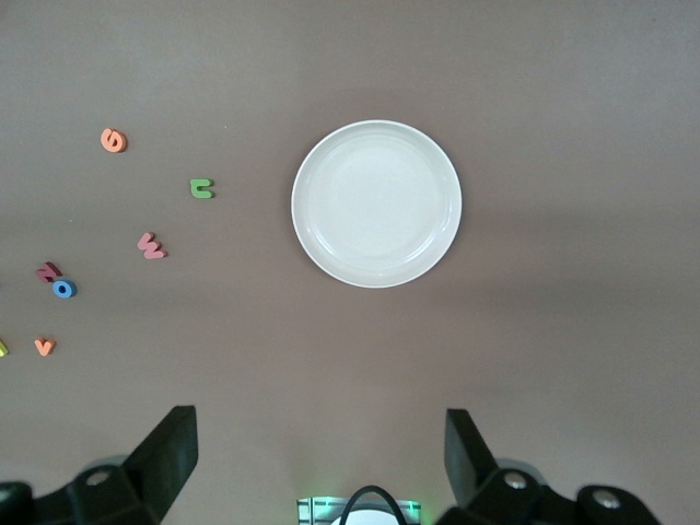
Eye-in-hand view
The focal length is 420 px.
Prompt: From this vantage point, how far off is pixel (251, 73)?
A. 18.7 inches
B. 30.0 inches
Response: A

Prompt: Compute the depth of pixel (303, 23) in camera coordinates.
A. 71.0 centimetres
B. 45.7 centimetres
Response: B

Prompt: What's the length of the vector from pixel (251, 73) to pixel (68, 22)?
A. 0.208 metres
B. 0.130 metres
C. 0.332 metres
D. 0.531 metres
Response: A

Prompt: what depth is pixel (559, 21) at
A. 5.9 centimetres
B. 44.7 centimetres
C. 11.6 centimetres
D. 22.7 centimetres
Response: B

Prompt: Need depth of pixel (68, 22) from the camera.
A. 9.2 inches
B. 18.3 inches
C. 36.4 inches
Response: B

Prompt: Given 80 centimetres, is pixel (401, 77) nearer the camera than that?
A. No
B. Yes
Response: B

